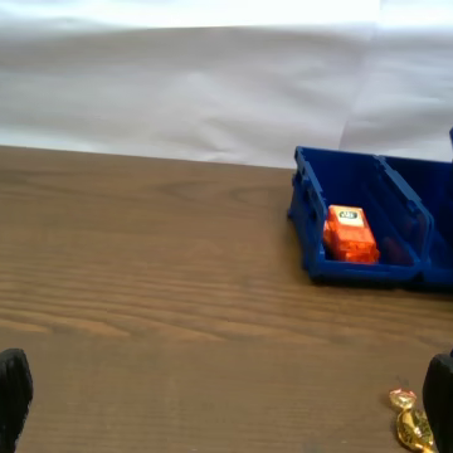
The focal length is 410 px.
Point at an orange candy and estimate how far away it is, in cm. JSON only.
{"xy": [349, 239], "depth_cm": 38.8}
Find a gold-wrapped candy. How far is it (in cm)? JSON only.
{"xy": [413, 429], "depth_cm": 26.4}
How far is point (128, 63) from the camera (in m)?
0.548
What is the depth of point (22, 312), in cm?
33.2
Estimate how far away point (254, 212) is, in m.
0.510
